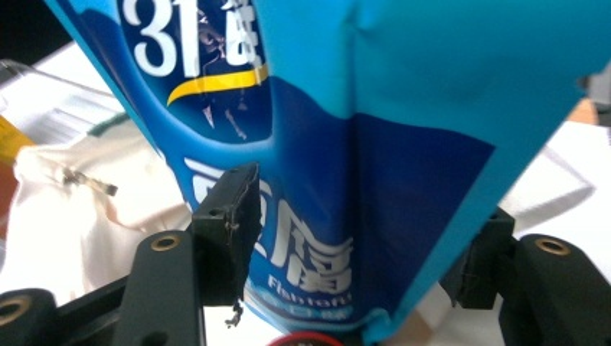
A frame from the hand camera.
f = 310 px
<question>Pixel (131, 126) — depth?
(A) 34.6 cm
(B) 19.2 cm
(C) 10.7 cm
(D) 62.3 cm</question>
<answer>B</answer>
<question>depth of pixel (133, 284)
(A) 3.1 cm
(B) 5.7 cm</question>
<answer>B</answer>
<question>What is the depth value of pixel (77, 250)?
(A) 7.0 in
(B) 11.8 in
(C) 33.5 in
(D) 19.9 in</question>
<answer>A</answer>
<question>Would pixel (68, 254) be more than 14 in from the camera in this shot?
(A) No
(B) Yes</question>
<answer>A</answer>
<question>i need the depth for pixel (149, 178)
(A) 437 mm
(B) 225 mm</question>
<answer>B</answer>
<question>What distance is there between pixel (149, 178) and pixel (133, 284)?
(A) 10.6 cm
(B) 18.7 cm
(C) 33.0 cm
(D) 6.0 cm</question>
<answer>B</answer>
